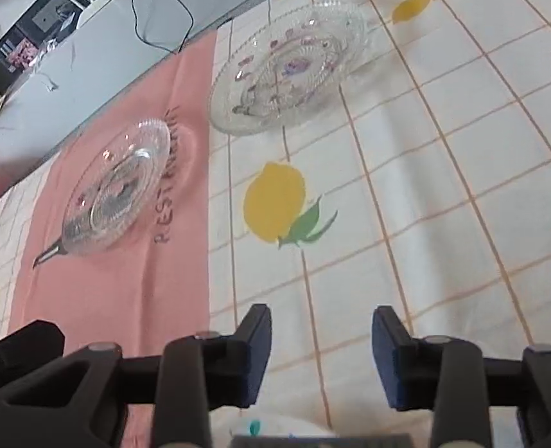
For the point at 291,424 and the point at 182,250, which is farther from the camera?
the point at 182,250
Which is the more distant of the point at 271,137 and the point at 425,283?
the point at 271,137
please estimate depth for the point at 67,119
about 70.5 inches
